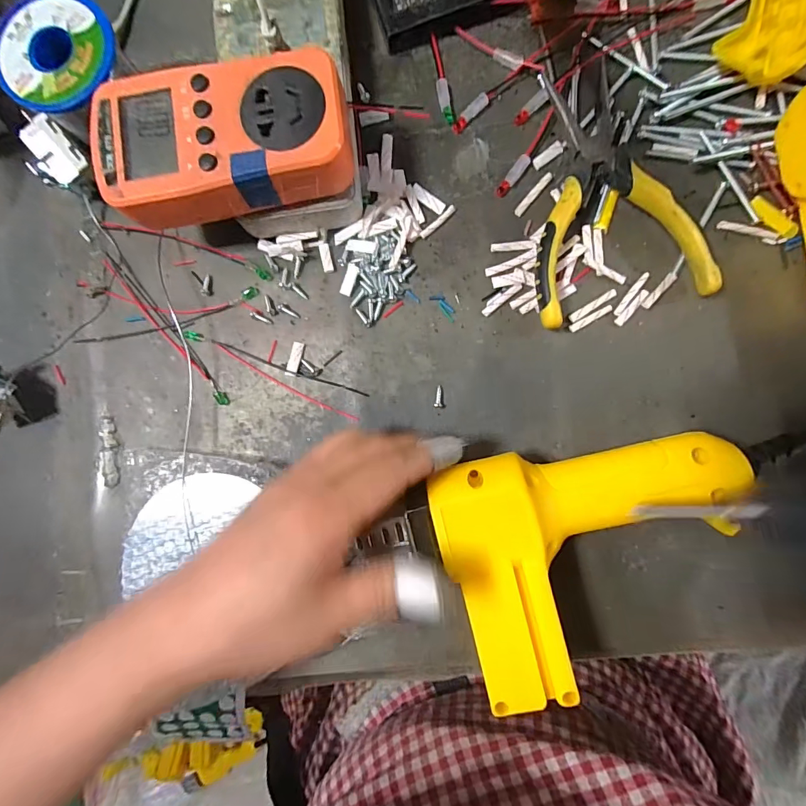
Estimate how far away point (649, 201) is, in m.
0.24
